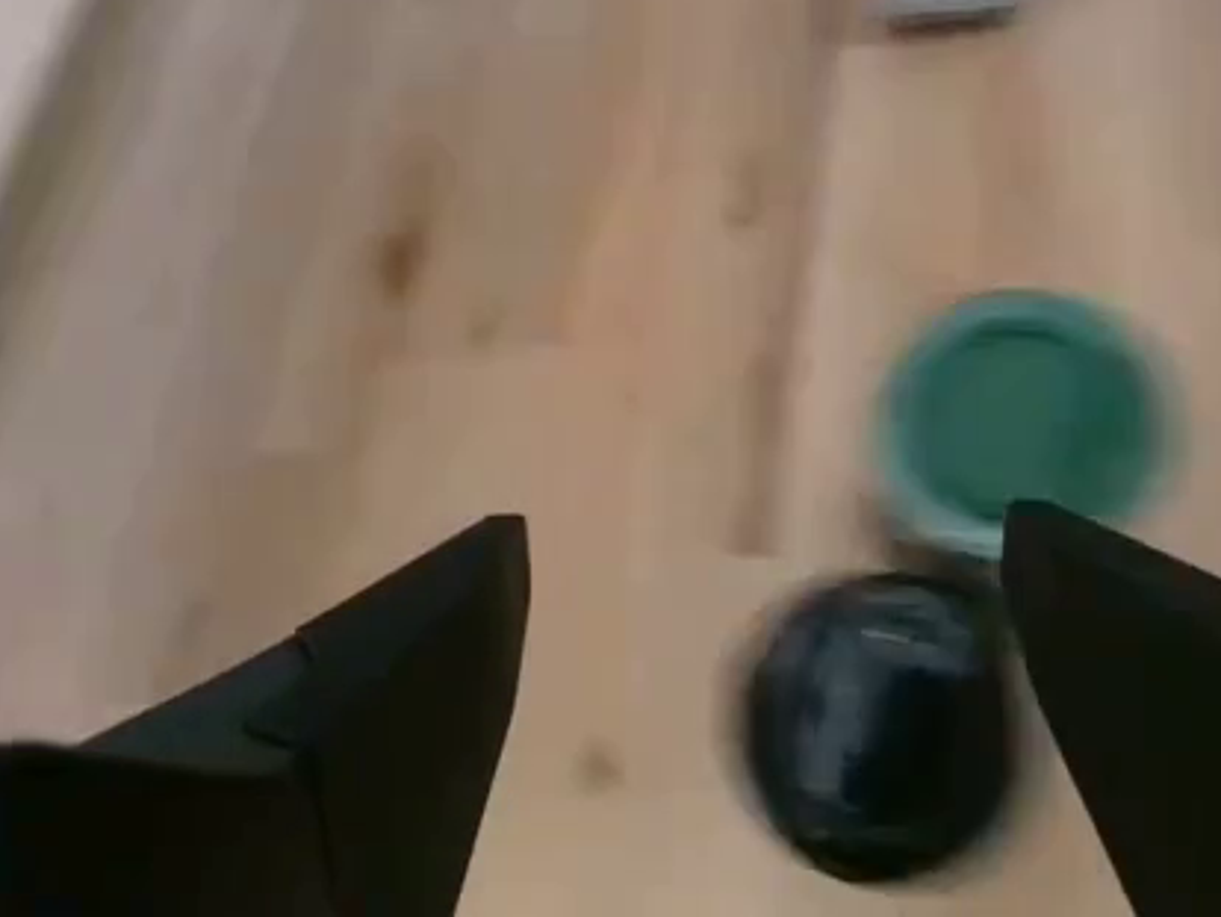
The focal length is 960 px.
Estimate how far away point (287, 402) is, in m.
0.31
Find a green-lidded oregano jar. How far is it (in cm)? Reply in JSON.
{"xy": [1027, 417], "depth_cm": 14.4}
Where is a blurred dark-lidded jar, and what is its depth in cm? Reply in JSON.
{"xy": [880, 720], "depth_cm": 13.4}
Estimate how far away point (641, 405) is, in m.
0.28
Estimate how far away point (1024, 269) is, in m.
0.27
